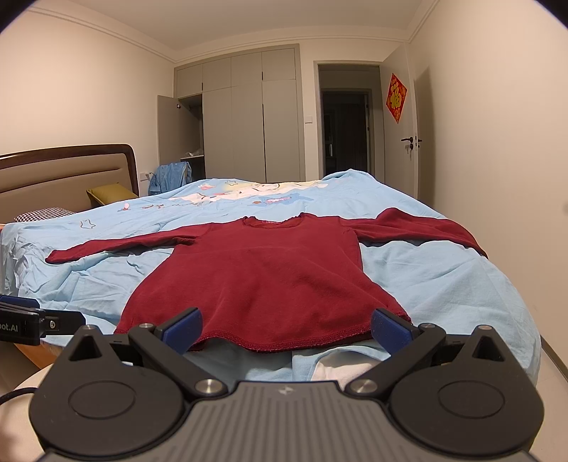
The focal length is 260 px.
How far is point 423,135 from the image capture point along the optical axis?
2544 millimetres

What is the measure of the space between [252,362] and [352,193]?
96.9 centimetres

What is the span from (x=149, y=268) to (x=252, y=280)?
0.235 metres

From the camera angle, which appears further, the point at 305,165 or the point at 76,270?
the point at 305,165

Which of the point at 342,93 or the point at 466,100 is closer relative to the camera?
the point at 466,100

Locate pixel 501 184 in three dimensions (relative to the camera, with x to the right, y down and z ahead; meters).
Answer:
(1.491, -0.435, 1.327)

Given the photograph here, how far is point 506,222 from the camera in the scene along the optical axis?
4.286ft

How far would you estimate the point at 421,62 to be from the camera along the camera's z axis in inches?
85.14

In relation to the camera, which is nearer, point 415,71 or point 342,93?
point 415,71

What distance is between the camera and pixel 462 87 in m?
1.538

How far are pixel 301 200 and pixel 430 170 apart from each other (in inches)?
87.63

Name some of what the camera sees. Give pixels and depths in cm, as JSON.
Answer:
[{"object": "wardrobe", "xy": [249, 117], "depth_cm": 302.9}, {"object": "bed", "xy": [444, 284], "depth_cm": 30.8}]

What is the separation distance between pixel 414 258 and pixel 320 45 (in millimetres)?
3382

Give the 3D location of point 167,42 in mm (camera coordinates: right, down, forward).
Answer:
(-1611, -2774, 2465)

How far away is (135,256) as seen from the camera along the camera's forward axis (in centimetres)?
53.1

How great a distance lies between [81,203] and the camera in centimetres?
161.9

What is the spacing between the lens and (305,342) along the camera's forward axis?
0.271 m

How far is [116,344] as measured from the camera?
7.5cm
